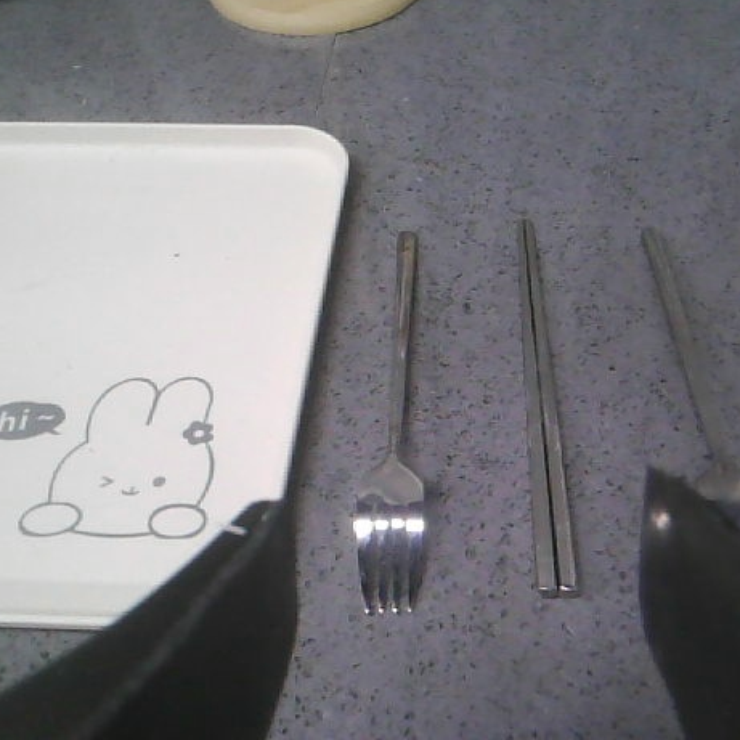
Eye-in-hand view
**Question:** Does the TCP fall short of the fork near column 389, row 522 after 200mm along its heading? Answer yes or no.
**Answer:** No.

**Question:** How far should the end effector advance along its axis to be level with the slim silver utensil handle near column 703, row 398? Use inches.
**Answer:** 7.5

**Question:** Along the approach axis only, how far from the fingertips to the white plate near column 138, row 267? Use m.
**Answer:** 0.262

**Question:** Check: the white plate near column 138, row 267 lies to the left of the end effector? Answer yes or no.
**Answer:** Yes.

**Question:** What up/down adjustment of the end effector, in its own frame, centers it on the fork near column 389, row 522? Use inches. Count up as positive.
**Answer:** -3.6

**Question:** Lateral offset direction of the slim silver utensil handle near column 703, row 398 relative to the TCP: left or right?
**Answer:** right

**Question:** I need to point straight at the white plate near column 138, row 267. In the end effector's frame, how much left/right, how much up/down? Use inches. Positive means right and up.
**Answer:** (-6.1, -1.2)

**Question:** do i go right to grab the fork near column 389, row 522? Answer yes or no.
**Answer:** No.

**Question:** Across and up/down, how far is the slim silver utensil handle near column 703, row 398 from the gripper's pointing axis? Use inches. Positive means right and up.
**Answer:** (3.7, -2.5)

